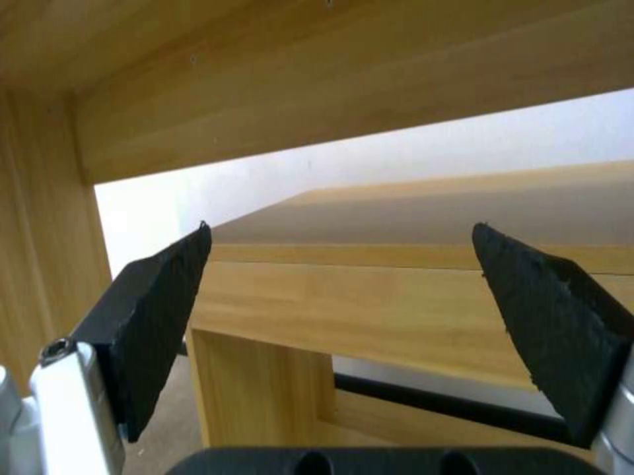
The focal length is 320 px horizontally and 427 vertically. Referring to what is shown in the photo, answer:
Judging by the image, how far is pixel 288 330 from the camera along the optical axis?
0.349 metres

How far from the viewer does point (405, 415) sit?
27.68 inches

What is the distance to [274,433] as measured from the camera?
2.000 feet

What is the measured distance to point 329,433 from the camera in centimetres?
70.2

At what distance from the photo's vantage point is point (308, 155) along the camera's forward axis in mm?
870

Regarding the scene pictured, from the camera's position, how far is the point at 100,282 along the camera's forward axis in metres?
0.933

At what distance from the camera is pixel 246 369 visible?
54.0 centimetres

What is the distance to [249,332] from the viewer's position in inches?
14.91

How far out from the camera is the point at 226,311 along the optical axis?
392mm
